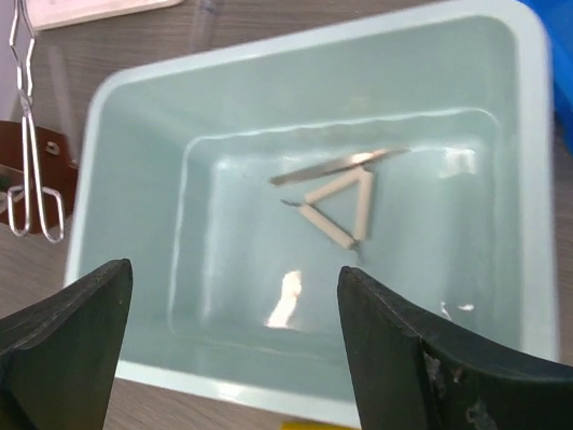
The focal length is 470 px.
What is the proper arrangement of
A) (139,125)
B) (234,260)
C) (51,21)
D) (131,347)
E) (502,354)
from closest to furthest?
(502,354), (131,347), (139,125), (234,260), (51,21)

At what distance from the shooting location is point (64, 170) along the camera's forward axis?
0.519 m

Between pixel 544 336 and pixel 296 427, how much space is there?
20.9cm

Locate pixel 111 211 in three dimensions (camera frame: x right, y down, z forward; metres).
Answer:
(-0.133, -0.002, 0.341)

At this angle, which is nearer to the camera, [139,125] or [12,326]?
[12,326]

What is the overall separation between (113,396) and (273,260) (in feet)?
0.734

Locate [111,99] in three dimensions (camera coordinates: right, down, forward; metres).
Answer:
(-0.131, -0.087, 0.339)

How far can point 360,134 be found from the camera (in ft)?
1.240

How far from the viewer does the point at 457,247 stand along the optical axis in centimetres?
35.5

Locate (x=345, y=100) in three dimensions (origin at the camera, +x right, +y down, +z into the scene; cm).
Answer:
(4.1, -8.1, 33.7)

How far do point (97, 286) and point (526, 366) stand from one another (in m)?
0.094

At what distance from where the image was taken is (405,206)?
375mm

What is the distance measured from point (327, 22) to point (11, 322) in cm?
41.7

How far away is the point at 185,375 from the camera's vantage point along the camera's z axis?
26.2 cm

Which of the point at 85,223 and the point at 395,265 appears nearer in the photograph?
the point at 85,223

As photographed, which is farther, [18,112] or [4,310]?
[18,112]

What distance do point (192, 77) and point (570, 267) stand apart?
0.286 m

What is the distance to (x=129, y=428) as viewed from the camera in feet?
1.449

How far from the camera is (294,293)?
39.8 cm

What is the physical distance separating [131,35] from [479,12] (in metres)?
0.433

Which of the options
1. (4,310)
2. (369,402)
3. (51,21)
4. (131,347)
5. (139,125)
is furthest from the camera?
(51,21)

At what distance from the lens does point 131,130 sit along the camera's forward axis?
14.22 inches

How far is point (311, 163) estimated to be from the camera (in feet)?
1.358
